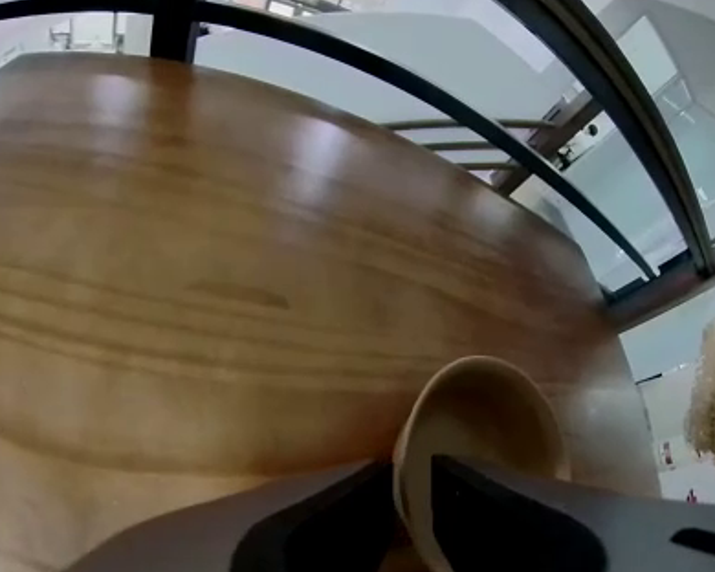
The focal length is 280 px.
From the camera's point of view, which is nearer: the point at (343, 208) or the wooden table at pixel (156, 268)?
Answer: wooden table at pixel (156, 268)
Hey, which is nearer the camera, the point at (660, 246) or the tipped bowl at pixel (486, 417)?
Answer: tipped bowl at pixel (486, 417)
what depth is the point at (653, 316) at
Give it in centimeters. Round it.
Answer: 82
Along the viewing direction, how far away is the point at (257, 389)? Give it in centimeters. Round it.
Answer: 13
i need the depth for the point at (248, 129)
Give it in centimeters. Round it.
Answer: 24
